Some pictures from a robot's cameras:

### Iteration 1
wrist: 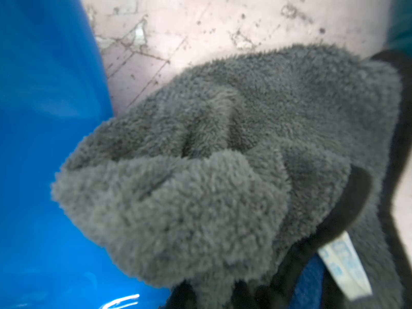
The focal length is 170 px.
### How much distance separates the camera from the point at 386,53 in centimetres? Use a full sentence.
The point at 386,53 has a depth from the camera of 7.8cm.

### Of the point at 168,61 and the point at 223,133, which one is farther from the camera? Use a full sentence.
Of the point at 223,133 and the point at 168,61, the camera is farther from the point at 168,61.


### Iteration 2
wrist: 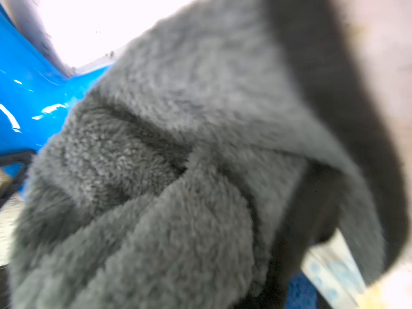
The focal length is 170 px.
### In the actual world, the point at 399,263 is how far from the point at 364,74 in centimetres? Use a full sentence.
The estimated distance from the point at 364,74 to the point at 399,263 is 8.8cm.

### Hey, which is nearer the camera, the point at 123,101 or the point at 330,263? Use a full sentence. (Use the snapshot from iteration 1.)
Between the point at 123,101 and the point at 330,263, the lens is nearest to the point at 330,263.

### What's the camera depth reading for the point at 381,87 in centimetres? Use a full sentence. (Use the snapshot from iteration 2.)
The distance between the lens and the point at 381,87 is 6.6cm.


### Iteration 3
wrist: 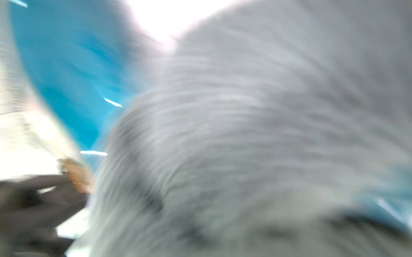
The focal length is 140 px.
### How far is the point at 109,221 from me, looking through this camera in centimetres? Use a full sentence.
The distance from the camera to the point at 109,221 is 6.8cm.

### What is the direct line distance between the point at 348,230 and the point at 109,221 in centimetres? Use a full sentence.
A string stretched from the point at 348,230 to the point at 109,221 would measure 11.0cm.

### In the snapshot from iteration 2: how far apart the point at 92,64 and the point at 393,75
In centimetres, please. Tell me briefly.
The point at 92,64 and the point at 393,75 are 18.3cm apart.

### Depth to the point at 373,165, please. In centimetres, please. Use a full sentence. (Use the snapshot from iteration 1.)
The estimated depth of the point at 373,165 from the camera is 8.2cm.

